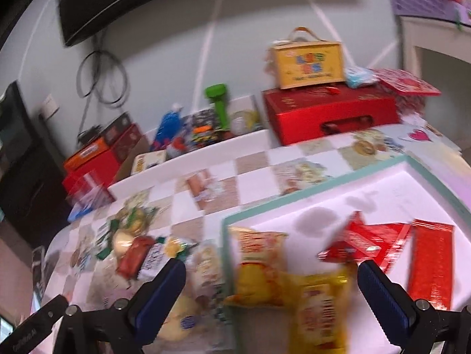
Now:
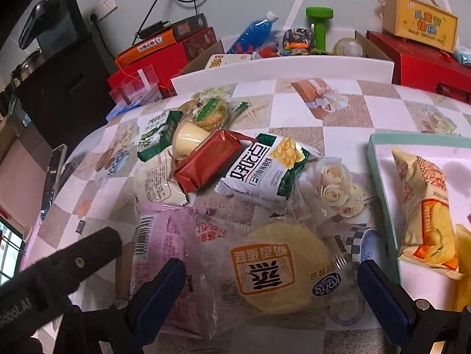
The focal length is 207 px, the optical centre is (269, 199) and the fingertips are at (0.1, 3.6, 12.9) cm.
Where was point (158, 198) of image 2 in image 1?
[113, 286]
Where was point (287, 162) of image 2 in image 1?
[171, 253]
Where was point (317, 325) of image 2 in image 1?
[200, 348]
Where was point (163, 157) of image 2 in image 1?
[111, 258]
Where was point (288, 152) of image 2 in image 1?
[171, 247]
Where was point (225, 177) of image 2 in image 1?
[141, 269]
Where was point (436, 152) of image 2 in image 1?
[285, 211]
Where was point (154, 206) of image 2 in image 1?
[111, 291]
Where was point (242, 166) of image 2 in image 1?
[149, 261]
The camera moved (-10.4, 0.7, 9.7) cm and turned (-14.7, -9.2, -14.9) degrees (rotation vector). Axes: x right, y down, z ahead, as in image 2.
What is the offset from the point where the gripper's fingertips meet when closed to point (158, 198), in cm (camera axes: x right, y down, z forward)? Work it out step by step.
Match in image 1: (113, 286)
Lens distortion: too large to triangulate
Estimated depth ~ 18.0 cm
Right of the camera ~ -10.8 cm
Down from the camera ~ 0.0 cm
Offset = (right, down, depth) - fingertips = (-10.8, 0.0, 18.0) - (0.1, 3.6, 12.9) = (-10.9, -3.6, 5.1) cm
Between the fingers? no
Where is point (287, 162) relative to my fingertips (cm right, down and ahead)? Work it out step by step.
Match in image 1: (171, 253)
Lens distortion: too large to triangulate
Estimated depth ~ 15.8 cm
Right of the camera = (x - centre x) * depth / focal length = (287 - 269) * 15.8 / 207 = 1.4 cm
Down from the camera = (y - centre y) * depth / focal length = (162 - 199) * 15.8 / 207 = -2.8 cm
Offset = (right, down, depth) - fingertips = (1.4, -2.8, 15.8) - (0.1, 3.6, 12.9) = (1.3, -6.4, 2.9) cm
Between the fingers? no
